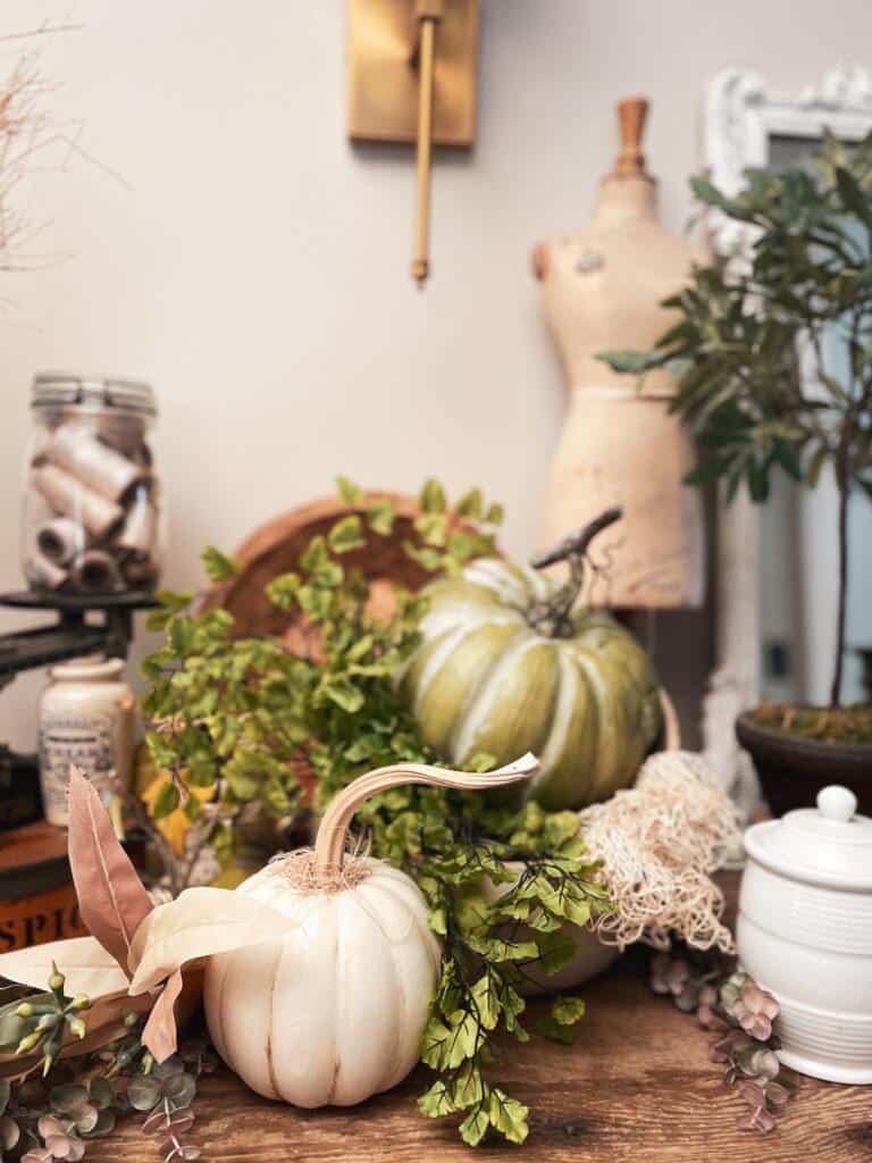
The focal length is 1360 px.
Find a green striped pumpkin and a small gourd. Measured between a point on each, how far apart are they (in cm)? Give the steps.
Green striped pumpkin: pixel (530, 686), depth ~ 90.0 cm
Small gourd: pixel (336, 961), depth ~ 74.5 cm
Gap across the image ~ 18.1 cm
Depth gap = 90.0 - 74.5 = 15.5 cm
Distance = sqrt(gap across the image**2 + depth gap**2) = sqrt(18.1**2 + 15.5**2) = 23.8 cm
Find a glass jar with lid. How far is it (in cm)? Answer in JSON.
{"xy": [92, 486], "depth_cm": 102.9}
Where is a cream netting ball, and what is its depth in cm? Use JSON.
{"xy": [665, 854], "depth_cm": 87.6}
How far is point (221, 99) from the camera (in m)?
1.152
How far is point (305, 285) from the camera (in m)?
1.184
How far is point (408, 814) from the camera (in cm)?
85.9
